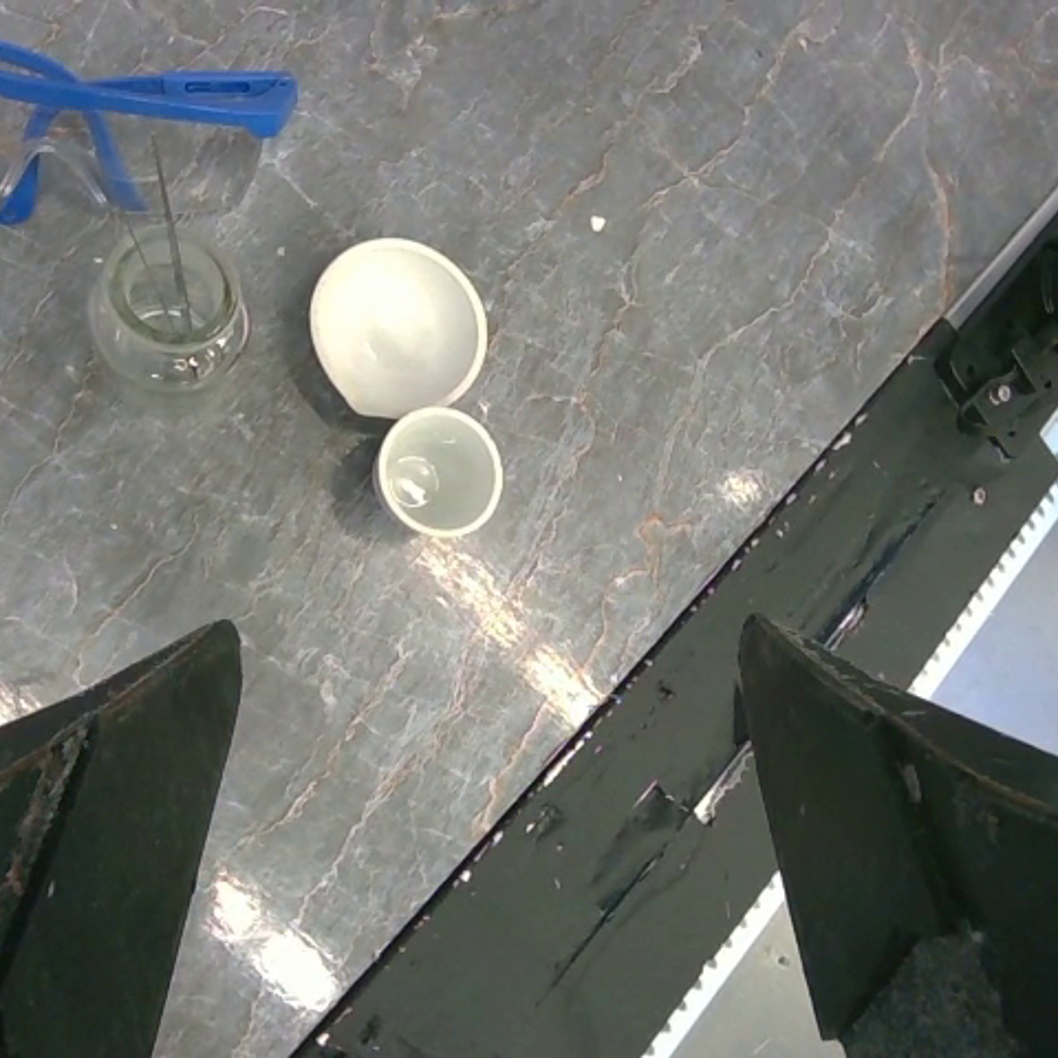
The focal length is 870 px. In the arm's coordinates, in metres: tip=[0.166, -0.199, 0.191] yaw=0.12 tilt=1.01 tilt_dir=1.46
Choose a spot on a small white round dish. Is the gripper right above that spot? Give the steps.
Small white round dish: at (395, 309)
Going straight down, the gripper lands at: (322, 625)
Offset right in the picture ≈ 0.021 m
Offset up in the picture ≈ 0.115 m
Picture right, in the arm's axes = (cos(yaw), sin(yaw)) = (cos(0.12), sin(0.12)) = (0.993, 0.120)
Picture up, in the arm's axes = (-sin(yaw), cos(yaw)) = (-0.120, 0.993)
Move = offset right × picture right + offset up × picture up = 0.021 × (0.993, 0.120) + 0.115 × (-0.120, 0.993) = (0.007, 0.117) m
New position = tip + move = (0.166, -0.199) + (0.007, 0.117) = (0.173, -0.082) m
Distance to move = √(0.007² + 0.117²) = 0.117 m
Lined up (within 0.02 m)? 0.117 ≥ 0.02, so no
